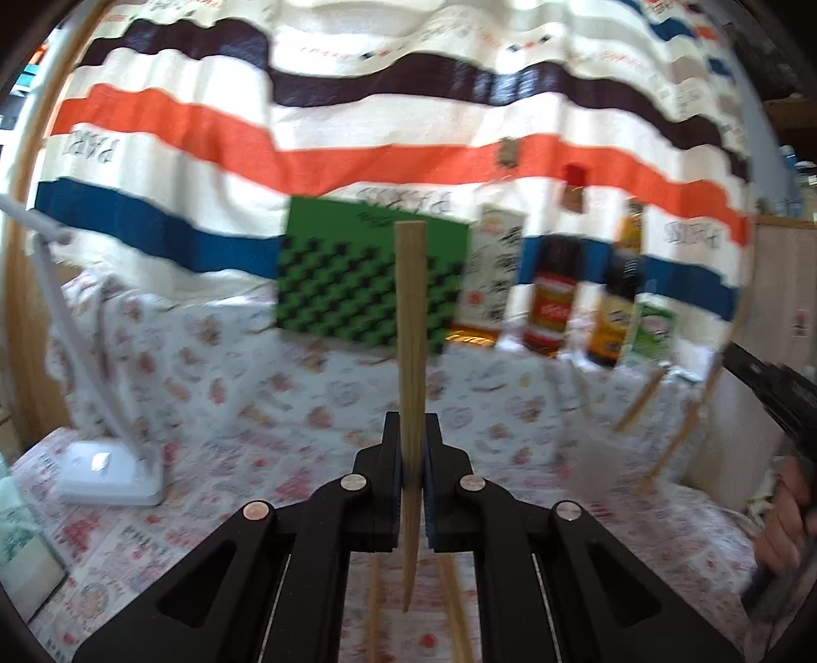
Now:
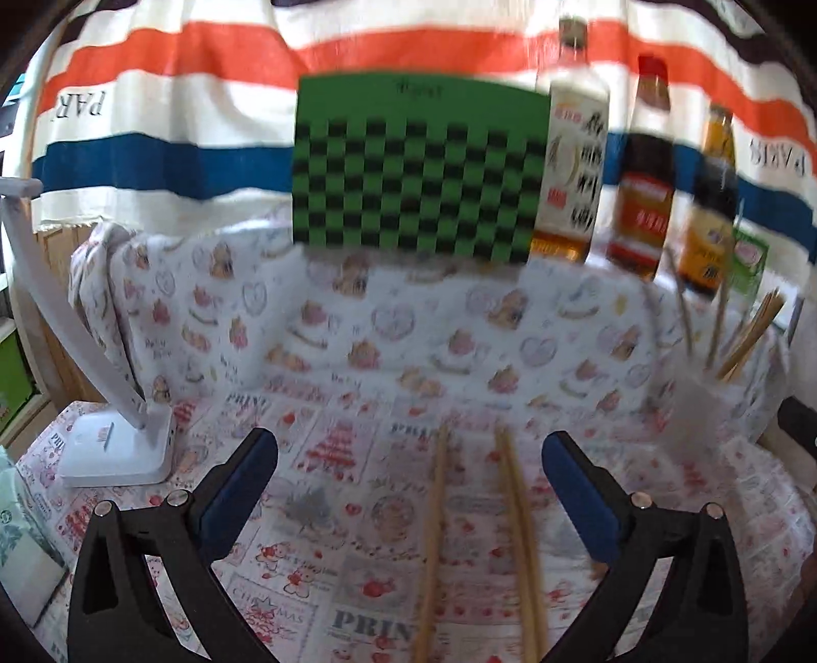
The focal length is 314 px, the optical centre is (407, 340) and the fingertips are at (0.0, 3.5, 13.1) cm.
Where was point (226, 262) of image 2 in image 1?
[214, 332]
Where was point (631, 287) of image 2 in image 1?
[535, 366]
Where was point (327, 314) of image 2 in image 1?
[292, 384]
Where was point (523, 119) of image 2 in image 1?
[449, 246]
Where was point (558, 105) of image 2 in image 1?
[484, 222]
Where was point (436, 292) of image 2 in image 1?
[377, 372]
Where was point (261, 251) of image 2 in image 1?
[245, 329]
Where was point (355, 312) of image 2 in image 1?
[315, 384]
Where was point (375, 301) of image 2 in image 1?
[331, 376]
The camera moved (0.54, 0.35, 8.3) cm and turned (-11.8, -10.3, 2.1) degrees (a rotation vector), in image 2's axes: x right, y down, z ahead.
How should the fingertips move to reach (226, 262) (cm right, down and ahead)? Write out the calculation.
Same point in image 1: (214, 332)
Lens distortion: too large to triangulate
Depth by eye ~ 24.8 cm
Right of the camera ~ -16.5 cm
Down from the camera ~ -7.2 cm
From the fingertips = (right, down, depth) - fingertips = (-16.5, -7.2, 24.8) - (0.0, 3.5, 13.1) = (-16.5, -10.7, 11.7) cm
Between the fingers? no
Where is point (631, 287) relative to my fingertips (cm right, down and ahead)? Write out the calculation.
Same point in image 1: (535, 366)
Lens distortion: too large to triangulate
Depth by eye ~ 22.5 cm
Right of the camera ~ 20.1 cm
Down from the camera ~ -4.7 cm
From the fingertips = (right, down, depth) - fingertips = (20.1, -4.7, 22.5) - (0.0, 3.5, 13.1) = (20.1, -8.2, 9.4) cm
Between the fingers? no
